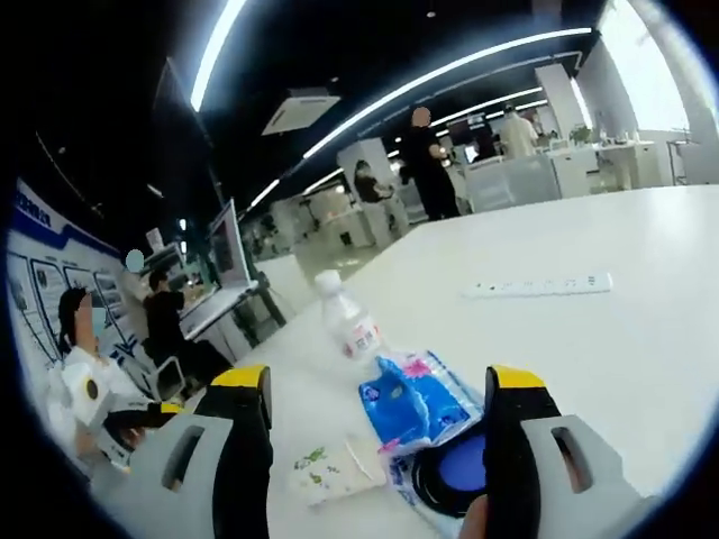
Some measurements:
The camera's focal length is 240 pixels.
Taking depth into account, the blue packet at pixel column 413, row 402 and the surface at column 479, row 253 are 0.5 m apart.
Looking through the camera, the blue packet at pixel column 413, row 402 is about 0.2 m away.
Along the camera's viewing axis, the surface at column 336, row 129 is 4.2 m out.
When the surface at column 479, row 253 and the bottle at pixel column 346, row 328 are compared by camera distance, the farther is the surface at column 479, row 253.
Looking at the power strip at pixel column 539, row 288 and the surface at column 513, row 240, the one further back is the surface at column 513, row 240.
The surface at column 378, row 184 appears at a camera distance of 3.5 m.
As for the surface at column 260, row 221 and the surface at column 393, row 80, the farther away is the surface at column 260, row 221.
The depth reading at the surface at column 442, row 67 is 2.8 m.
